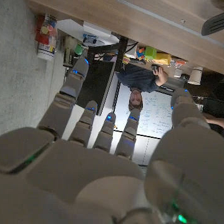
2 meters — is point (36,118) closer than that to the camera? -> yes
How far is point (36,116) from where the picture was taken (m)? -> about 1.330 meters
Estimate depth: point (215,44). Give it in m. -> about 0.501 meters
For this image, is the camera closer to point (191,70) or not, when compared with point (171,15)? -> no
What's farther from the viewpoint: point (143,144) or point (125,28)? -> point (143,144)
